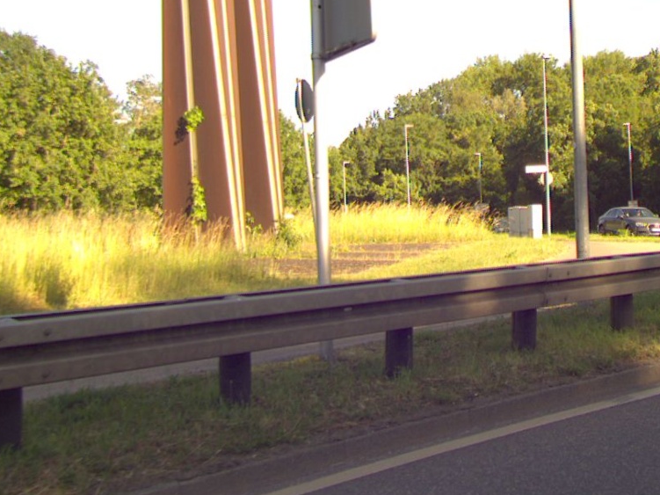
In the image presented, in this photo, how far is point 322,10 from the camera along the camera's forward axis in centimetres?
675

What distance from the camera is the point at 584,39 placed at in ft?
30.5

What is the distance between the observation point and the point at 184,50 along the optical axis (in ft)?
61.7

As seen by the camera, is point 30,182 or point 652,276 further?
point 30,182

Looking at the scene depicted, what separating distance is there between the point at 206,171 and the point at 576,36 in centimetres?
1110

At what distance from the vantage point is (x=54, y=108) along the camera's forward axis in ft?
218

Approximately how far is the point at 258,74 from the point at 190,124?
2.54m

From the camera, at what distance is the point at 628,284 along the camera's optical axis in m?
7.21

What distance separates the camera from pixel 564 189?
76523mm

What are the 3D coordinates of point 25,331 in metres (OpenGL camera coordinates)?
(-3.09, -0.81, -9.27)

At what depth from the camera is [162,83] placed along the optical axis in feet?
62.5

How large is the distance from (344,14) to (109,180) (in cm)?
5964

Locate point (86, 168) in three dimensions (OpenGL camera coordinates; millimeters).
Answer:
(-16750, 5384, -61755)

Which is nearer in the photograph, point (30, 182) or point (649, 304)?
point (649, 304)

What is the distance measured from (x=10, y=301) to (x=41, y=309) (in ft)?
2.45

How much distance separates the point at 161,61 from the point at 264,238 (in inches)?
171

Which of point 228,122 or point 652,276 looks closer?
point 652,276

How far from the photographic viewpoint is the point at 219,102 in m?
18.6

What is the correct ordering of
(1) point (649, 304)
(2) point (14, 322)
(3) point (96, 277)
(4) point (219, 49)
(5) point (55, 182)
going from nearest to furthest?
1. (1) point (649, 304)
2. (2) point (14, 322)
3. (3) point (96, 277)
4. (4) point (219, 49)
5. (5) point (55, 182)

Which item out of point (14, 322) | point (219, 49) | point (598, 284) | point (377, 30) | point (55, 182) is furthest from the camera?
point (55, 182)

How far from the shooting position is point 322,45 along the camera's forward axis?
678cm

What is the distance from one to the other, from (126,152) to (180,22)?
5038 cm

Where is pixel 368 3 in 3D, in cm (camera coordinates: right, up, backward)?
(29, 169, -618)
